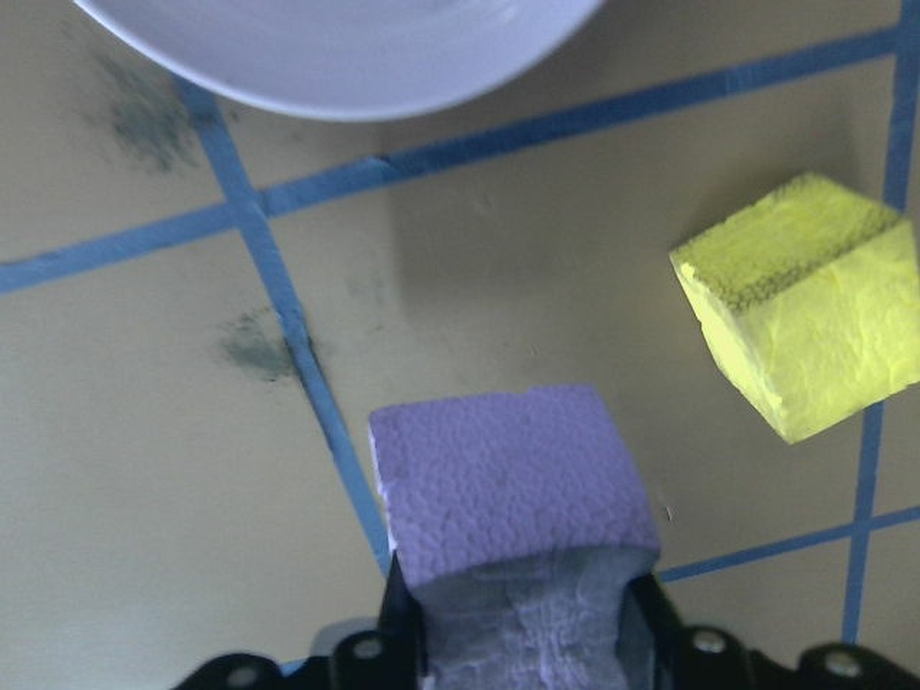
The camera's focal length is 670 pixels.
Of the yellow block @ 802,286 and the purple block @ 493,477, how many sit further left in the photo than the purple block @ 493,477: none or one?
none
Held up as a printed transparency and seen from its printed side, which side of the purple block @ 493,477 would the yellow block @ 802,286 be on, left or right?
right
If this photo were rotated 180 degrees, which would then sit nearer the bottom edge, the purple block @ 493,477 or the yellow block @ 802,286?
the yellow block
